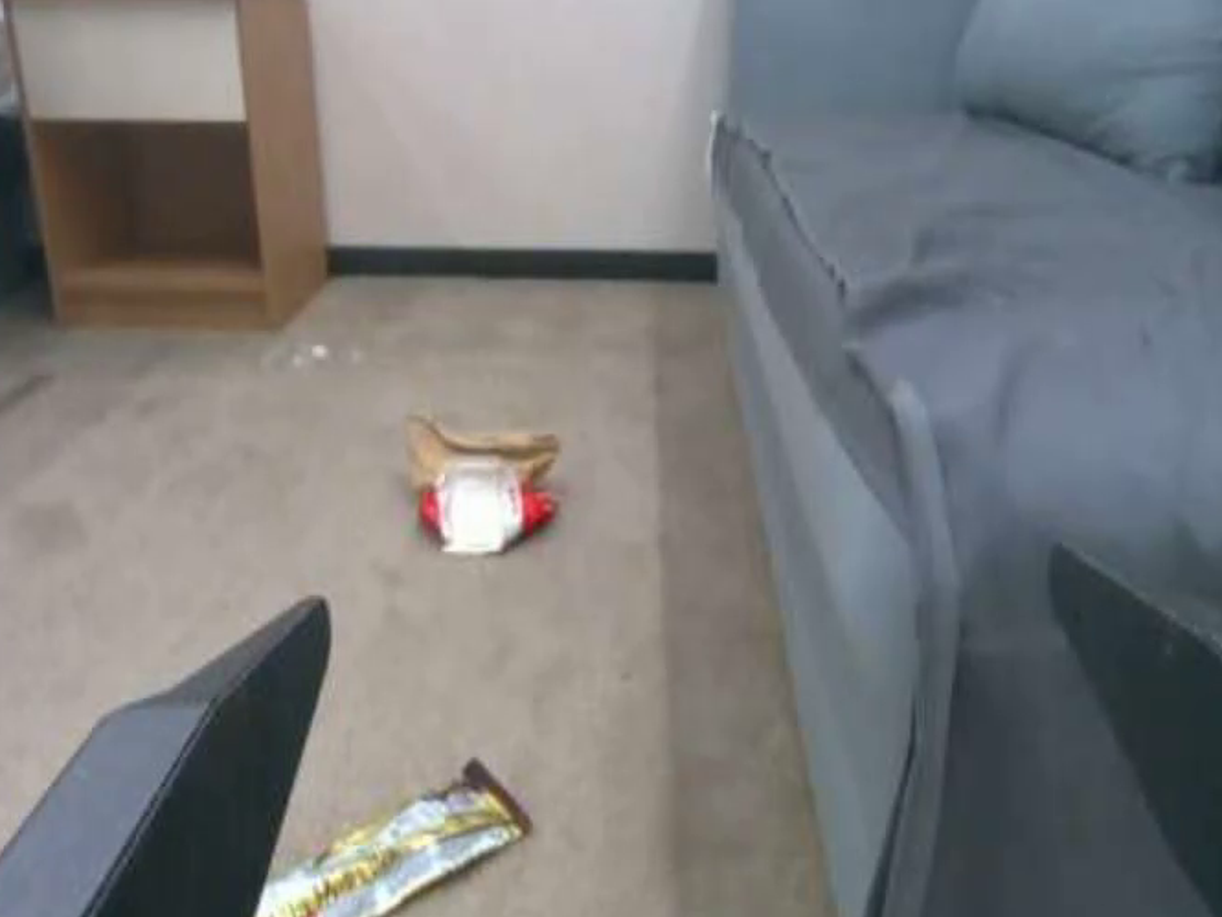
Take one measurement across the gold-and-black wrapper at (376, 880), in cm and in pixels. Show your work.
Real span ≈ 6.7 cm
Opposite edges: (347, 831), (394, 910)
Span in pixels = √((394 - 347)² + (910 - 831)²) = 92 px
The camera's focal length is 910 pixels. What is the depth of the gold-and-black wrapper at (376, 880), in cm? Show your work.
Distance = focal length × real span / span in pixels = 910 × 6.7 / 92 = 66.3 cm
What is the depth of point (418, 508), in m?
1.075
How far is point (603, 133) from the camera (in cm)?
182.9
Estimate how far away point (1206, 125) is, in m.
0.984
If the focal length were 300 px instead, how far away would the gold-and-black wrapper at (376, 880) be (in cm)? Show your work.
Distance = focal length × real span / span in pixels = 300 × 6.7 / 92 = 21.8 cm
